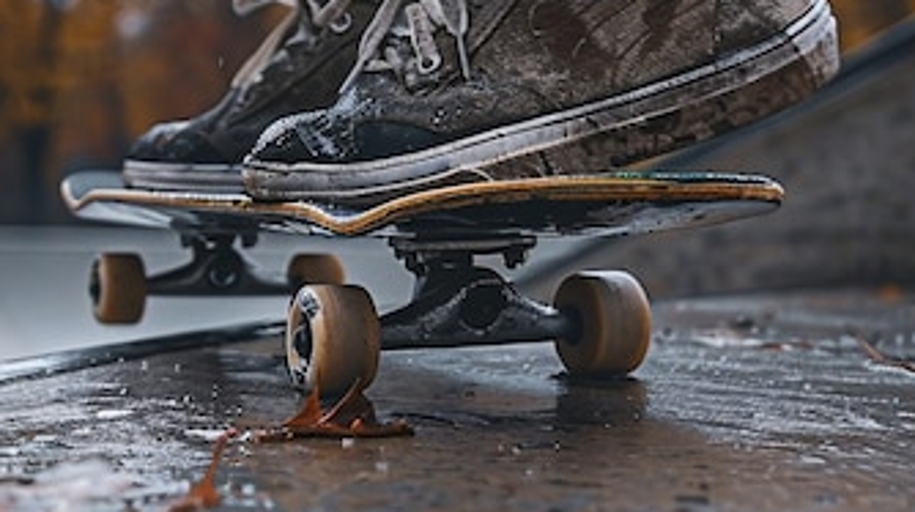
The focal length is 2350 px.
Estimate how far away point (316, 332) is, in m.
1.078
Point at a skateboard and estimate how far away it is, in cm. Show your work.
Location: (434, 261)
Opposite edges: (94, 272), (779, 201)
Size in pixels = sqrt((779 - 94)^2 + (272 - 201)^2) = 689 px
Physical size ≈ 34.8 cm
Distance = focal length * physical size / size in pixels = 2350 * 34.8 / 689 = 118.7 cm
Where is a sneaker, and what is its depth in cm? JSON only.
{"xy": [557, 42], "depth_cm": 105.4}
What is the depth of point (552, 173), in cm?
104.1
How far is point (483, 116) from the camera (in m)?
1.041
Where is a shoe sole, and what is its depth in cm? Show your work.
Location: (590, 127)
Opposite edges: (256, 198), (836, 61)
Size in pixels = sqrt((836 - 256)^2 + (198 - 61)^2) = 596 px
Physical size ≈ 26.5 cm
Distance = focal length * physical size / size in pixels = 2350 * 26.5 / 596 = 104.5 cm
